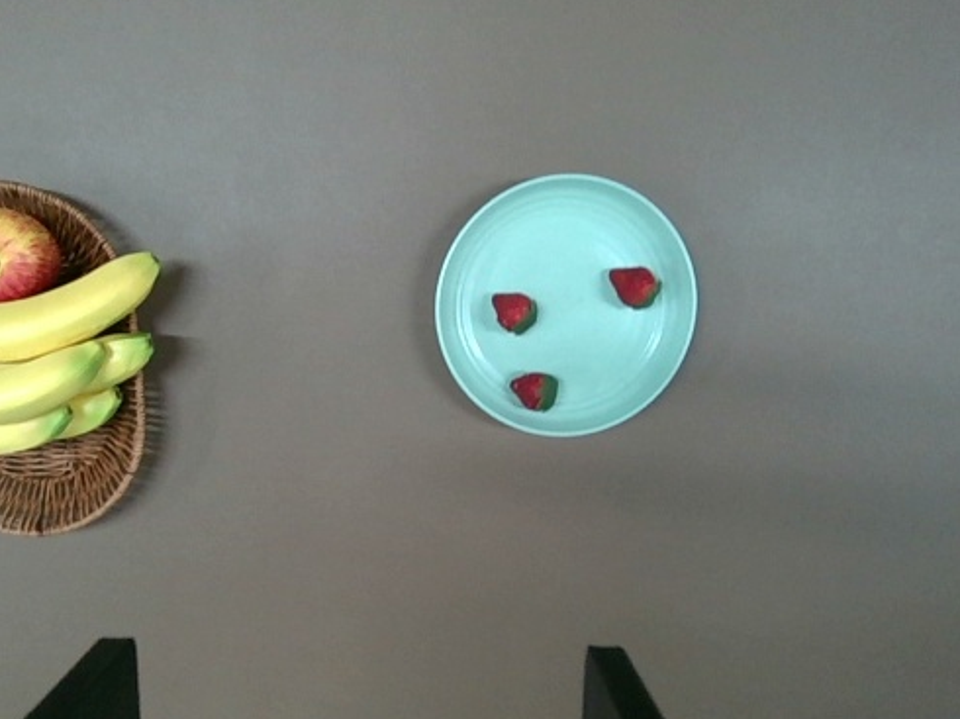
[request] Should a planner that only sees the right half of the picture be able to grasp the brown wicker basket at (57,486)?
[reply] no
[request] A hand reaching in from which edge of the photo is less likely to knock the small strawberry at (635,285), right or left?
[reply] left
